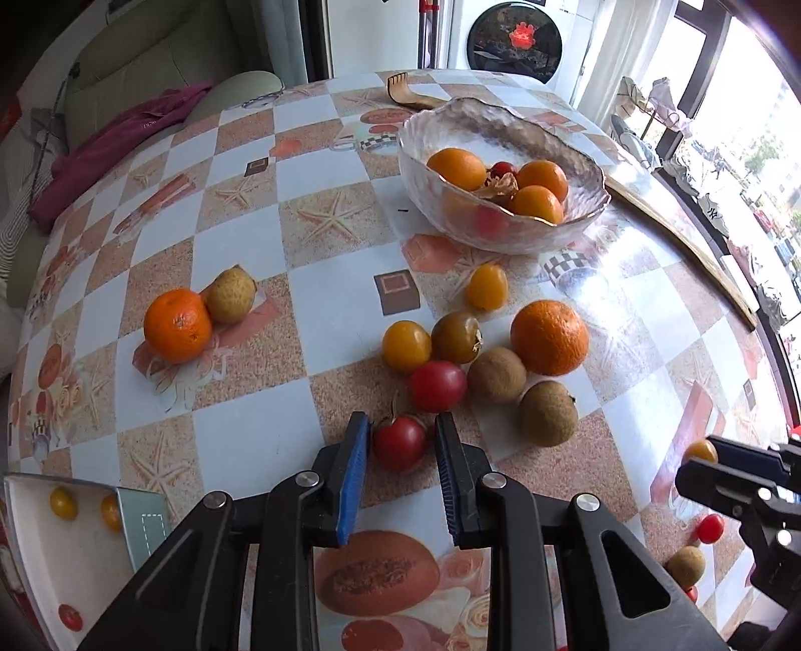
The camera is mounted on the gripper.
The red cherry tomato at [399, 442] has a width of 2 cm.
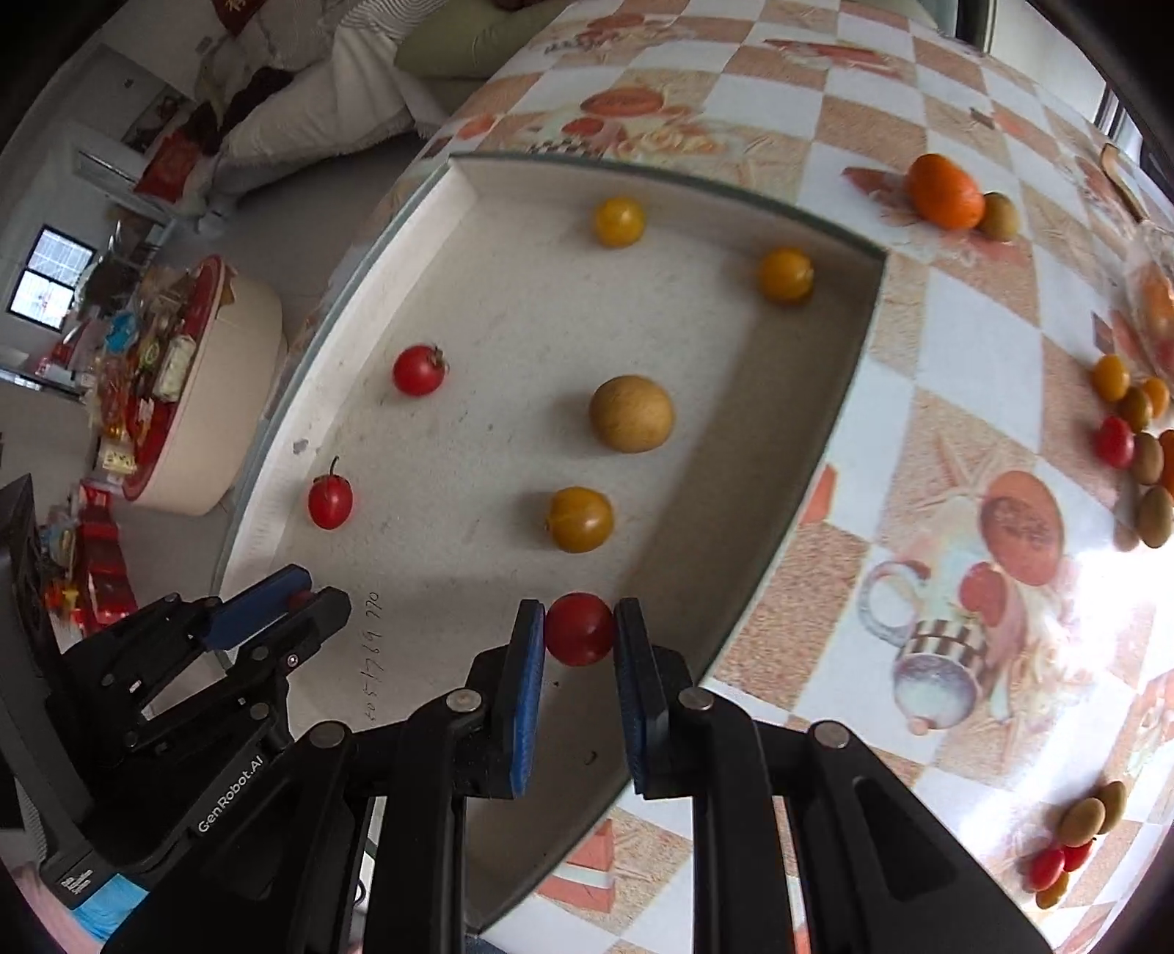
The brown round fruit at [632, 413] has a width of 3 cm.
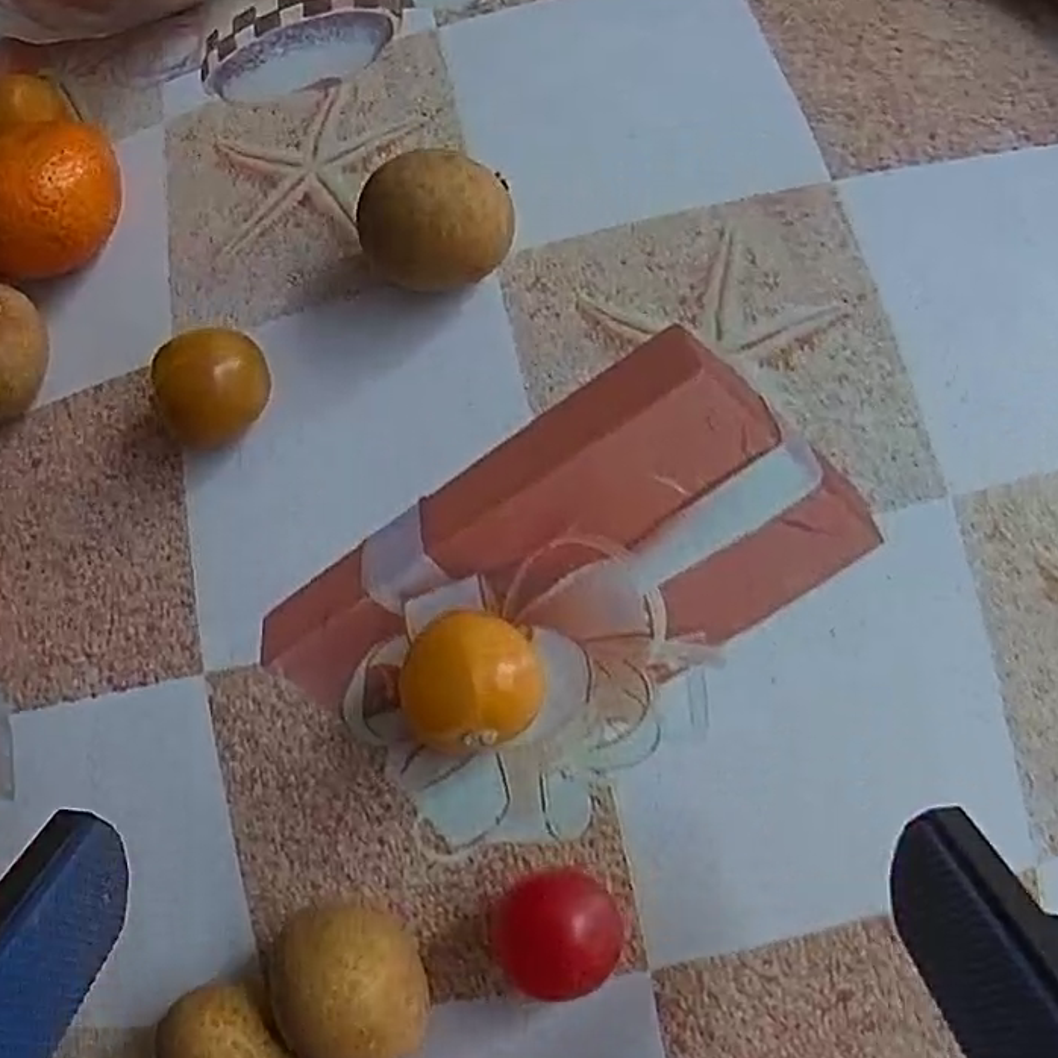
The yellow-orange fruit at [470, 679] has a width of 2 cm.
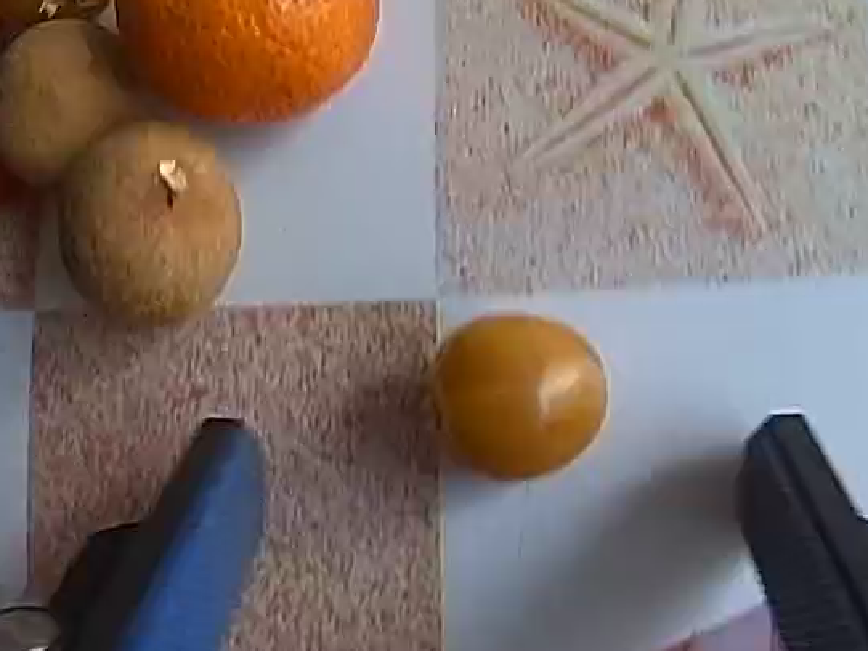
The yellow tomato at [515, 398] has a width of 2 cm.
